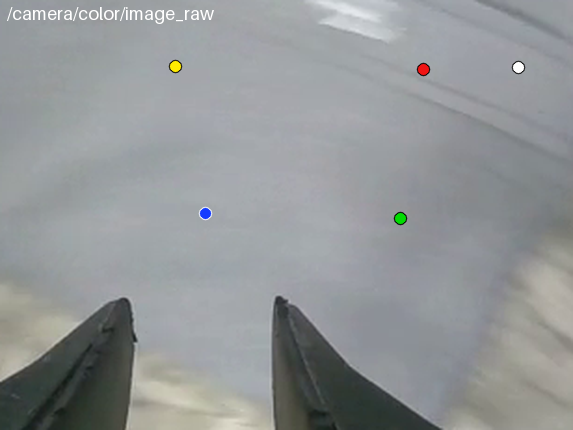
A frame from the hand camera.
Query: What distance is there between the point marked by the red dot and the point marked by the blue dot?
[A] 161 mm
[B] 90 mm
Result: B
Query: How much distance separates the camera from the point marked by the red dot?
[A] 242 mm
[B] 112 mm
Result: A
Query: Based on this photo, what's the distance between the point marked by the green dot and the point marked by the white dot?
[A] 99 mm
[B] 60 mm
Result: B
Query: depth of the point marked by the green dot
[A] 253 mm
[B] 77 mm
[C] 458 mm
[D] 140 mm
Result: A
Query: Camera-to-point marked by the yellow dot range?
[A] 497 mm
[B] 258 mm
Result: B
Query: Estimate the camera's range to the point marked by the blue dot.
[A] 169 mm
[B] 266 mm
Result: B
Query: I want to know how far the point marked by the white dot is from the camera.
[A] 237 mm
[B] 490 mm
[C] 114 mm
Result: A
